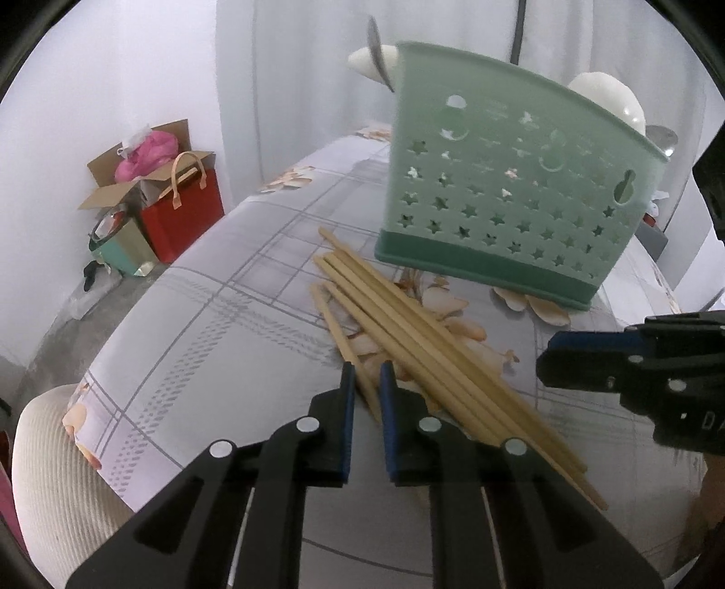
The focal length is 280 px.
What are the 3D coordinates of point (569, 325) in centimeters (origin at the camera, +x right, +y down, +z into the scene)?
(14.6, 1.4, 16.0)

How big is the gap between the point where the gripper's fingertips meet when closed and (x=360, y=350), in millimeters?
16

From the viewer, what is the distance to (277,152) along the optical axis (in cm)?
104.3

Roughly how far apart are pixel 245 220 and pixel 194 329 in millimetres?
115

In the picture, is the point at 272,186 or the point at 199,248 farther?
the point at 272,186

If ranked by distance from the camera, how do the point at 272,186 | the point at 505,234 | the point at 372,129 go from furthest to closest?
the point at 372,129 > the point at 272,186 > the point at 505,234

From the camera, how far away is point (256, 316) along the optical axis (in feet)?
0.485

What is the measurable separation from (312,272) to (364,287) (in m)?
0.037

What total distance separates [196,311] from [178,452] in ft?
0.276

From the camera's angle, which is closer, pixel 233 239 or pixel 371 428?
pixel 371 428

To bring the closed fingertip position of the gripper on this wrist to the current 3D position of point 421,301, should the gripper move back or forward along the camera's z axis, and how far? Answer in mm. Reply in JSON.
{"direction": "forward", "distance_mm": 37}

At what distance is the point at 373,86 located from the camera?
77.2cm

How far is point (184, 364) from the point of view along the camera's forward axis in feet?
0.398

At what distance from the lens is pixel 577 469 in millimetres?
92

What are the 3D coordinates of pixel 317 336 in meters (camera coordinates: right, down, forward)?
(-0.025, 0.016, 0.144)

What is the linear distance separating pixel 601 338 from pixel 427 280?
0.117 metres

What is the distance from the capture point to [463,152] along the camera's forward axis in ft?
0.410

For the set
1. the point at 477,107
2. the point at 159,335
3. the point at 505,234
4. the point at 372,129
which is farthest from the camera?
the point at 372,129

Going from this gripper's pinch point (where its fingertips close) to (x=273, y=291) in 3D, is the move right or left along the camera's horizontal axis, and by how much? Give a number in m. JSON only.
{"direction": "left", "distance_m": 0.055}

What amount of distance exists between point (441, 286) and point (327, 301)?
75mm

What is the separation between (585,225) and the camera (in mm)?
129

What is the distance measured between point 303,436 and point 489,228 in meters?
0.150

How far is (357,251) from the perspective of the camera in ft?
0.637

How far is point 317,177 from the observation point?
279mm

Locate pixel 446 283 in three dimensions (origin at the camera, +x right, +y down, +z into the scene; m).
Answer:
(0.054, -0.014, 0.179)

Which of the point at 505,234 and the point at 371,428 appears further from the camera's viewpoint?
the point at 505,234

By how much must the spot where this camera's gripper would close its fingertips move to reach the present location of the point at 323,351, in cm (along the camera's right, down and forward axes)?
(-2.1, -1.1, 0.8)
